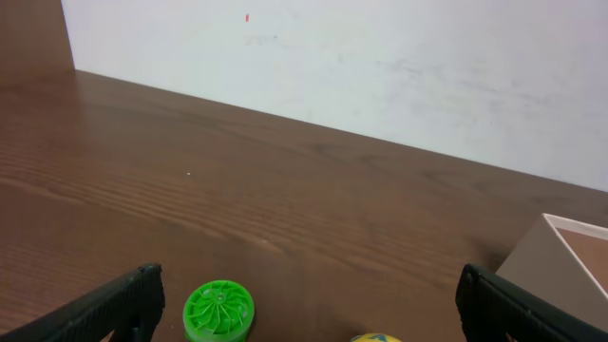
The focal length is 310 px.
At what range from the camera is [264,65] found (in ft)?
1.878

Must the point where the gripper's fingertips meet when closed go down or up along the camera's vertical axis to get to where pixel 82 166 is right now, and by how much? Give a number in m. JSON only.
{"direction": "up", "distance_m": 0.040}

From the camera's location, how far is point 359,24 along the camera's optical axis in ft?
1.697

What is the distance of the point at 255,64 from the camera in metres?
0.574

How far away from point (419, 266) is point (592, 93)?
1.553 feet

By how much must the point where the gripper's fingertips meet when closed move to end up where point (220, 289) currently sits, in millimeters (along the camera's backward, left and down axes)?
(-149, 67, 60)

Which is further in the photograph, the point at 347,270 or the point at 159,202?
the point at 159,202

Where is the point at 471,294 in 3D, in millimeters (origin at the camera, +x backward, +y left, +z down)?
(-83, -45, 33)

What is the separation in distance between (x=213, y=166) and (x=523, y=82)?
1.761ft

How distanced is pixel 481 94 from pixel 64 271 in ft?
2.082

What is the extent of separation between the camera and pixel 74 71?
618 mm

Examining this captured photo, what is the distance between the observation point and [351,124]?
0.610 meters

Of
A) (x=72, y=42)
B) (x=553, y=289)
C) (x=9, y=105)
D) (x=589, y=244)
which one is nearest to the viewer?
(x=553, y=289)

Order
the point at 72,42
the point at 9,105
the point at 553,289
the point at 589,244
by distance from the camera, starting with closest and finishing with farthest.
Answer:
the point at 553,289
the point at 589,244
the point at 9,105
the point at 72,42

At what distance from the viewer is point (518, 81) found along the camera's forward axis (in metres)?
0.529

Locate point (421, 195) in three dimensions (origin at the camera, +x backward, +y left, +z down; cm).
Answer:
(-47.0, -17.5, 3.6)

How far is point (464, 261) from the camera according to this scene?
1.190ft

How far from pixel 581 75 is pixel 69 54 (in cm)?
94.7

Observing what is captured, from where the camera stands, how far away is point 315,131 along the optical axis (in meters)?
0.592

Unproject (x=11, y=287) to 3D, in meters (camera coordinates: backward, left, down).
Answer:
(-0.240, 0.231, 0.091)

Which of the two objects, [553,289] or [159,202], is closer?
[553,289]

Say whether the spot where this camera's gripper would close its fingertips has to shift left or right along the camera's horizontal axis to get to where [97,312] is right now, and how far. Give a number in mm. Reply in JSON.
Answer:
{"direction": "left", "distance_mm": 48}

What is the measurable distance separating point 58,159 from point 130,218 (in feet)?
0.502

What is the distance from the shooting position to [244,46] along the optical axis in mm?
560

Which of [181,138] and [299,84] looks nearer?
[181,138]

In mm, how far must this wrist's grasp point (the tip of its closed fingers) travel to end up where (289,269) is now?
221

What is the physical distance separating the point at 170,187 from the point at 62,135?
0.194 meters
